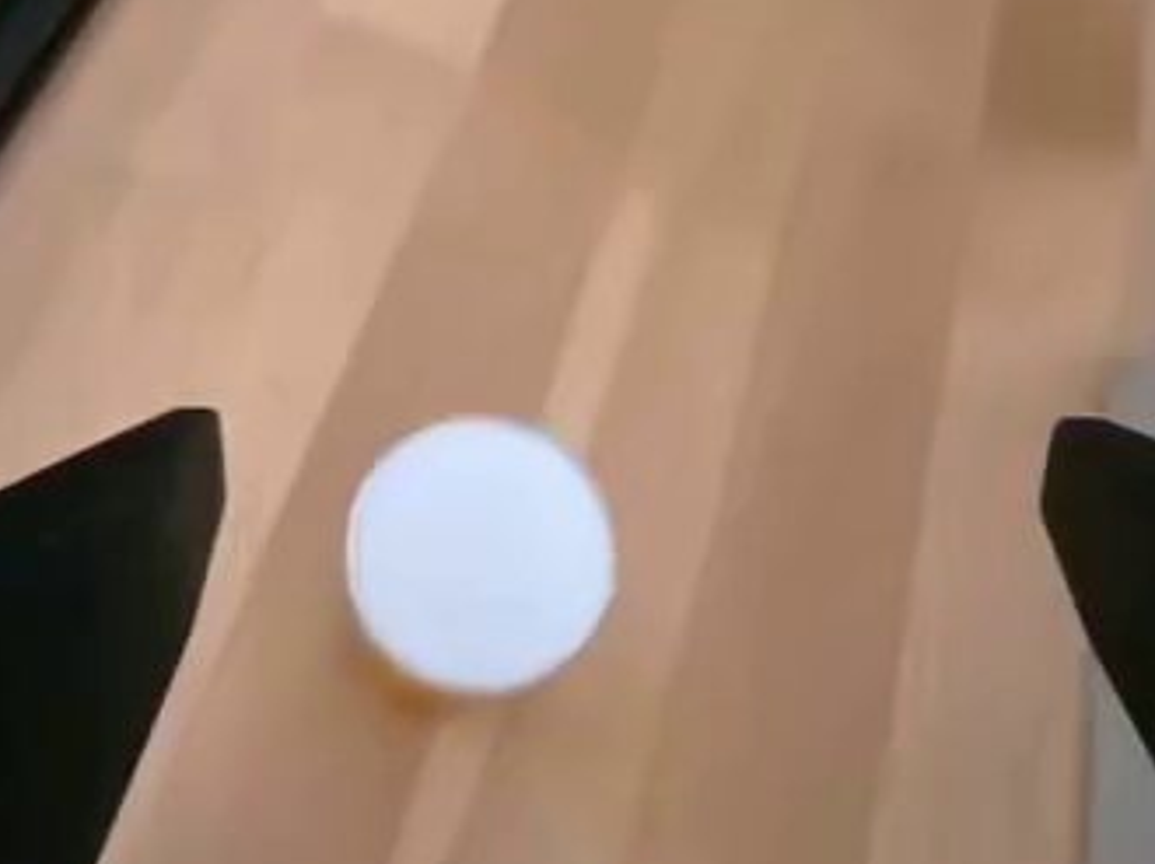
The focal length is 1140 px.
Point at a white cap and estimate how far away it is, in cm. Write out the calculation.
Location: (474, 522)
Edges: (481, 418), (481, 694)
Apparent size = 694 - 418 = 276 px
Physical size: about 4.7 cm
Distance = focal length * physical size / apparent size = 1140 * 4.7 / 276 = 19.4 cm
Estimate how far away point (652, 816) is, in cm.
23.5
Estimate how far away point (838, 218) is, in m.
0.31
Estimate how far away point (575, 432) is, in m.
0.27
